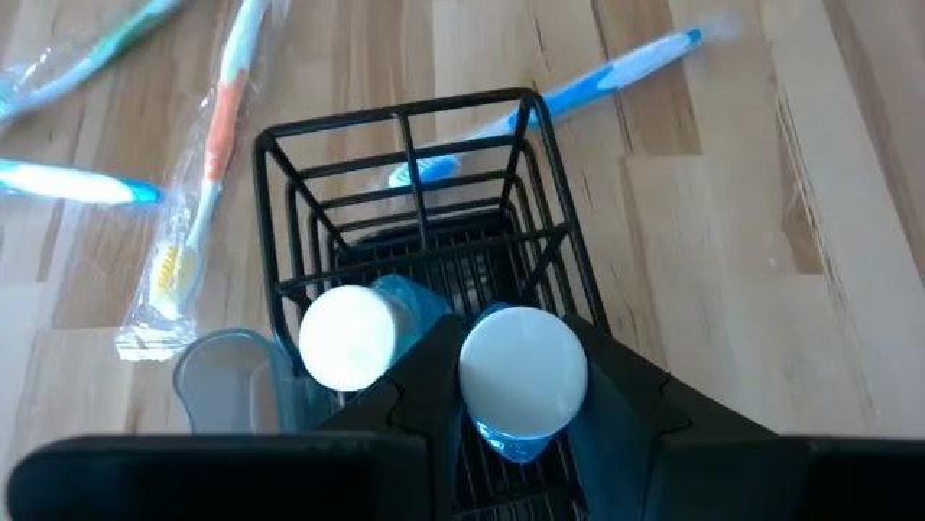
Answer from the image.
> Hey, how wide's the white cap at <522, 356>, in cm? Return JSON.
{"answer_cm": 2}
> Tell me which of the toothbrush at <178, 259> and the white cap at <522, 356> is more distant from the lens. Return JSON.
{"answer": "toothbrush"}
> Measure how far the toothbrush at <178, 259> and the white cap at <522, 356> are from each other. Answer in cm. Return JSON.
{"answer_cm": 17}
